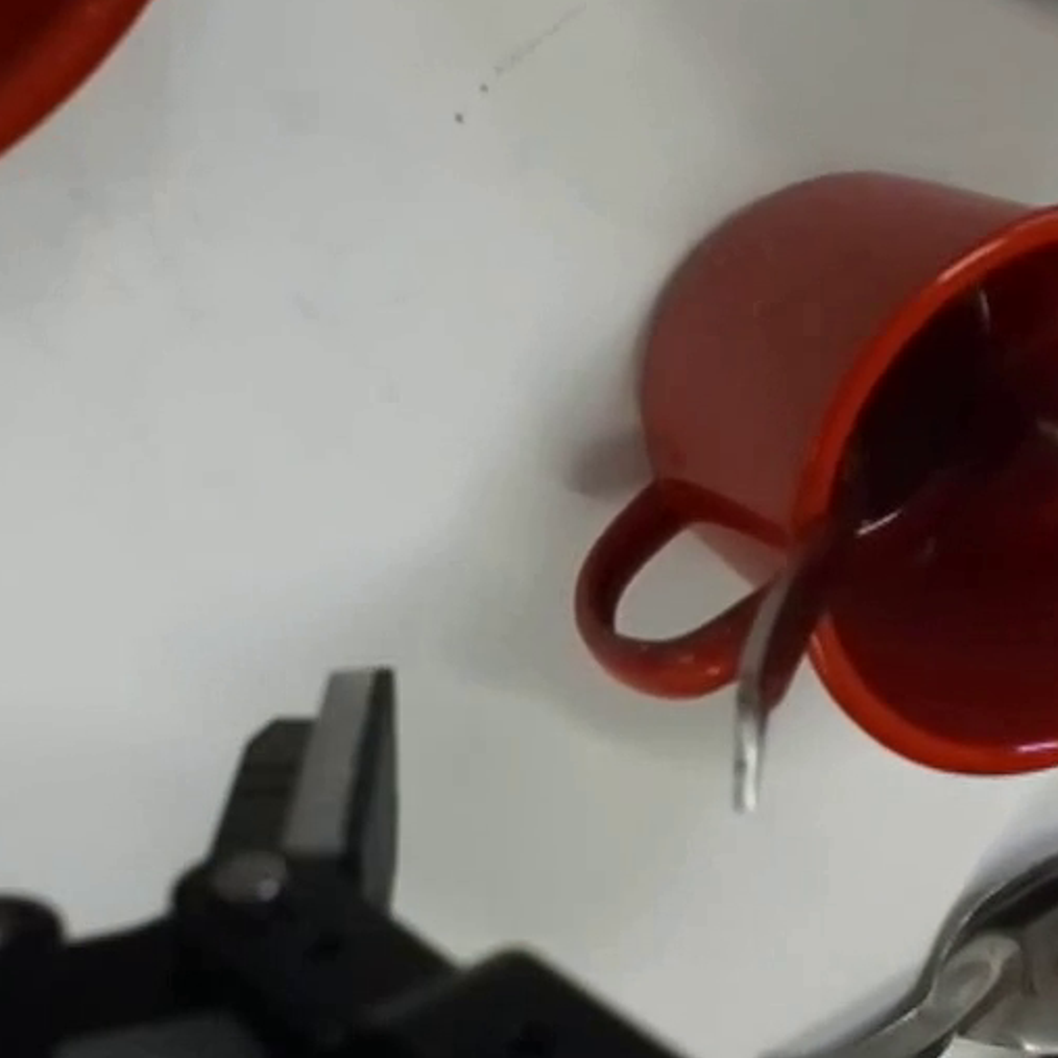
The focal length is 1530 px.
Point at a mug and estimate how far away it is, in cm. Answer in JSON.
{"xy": [979, 389], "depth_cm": 28.4}
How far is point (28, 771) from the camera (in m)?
0.289
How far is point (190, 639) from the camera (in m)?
0.288
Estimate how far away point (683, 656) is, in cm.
25.1
